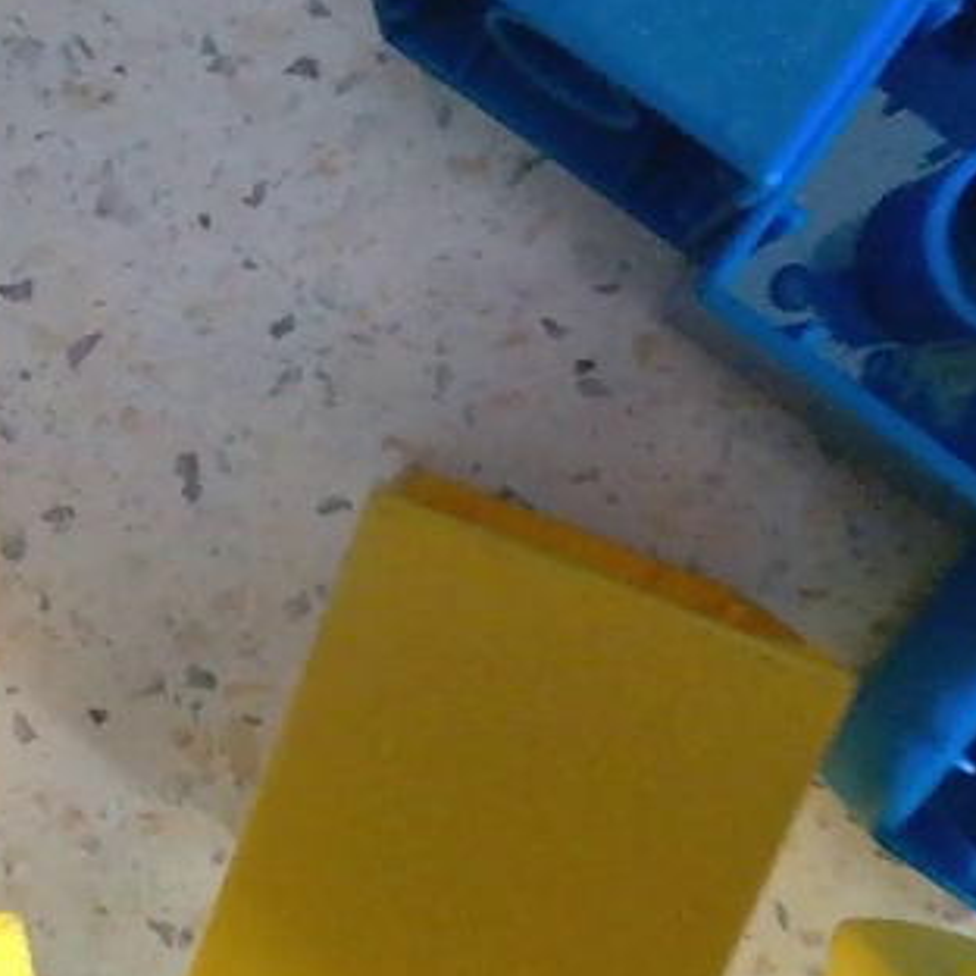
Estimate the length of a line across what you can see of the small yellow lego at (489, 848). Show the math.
Real size ≈ 3.1 cm
Opposite edges: (271, 762), (737, 946)
Apparent size = √((737 - 271)² + (946 - 762)²) = 501 px
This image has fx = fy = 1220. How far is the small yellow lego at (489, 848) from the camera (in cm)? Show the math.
Distance = focal length · real size / apparent size = 1220 · 3.1 / 501 = 7.5 cm
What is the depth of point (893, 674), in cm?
9.4
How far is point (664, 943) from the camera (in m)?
0.075
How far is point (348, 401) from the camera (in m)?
0.104
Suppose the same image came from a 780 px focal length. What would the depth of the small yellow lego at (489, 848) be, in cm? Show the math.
Distance = focal length · real size / apparent size = 780 · 3.1 / 501 = 4.8 cm
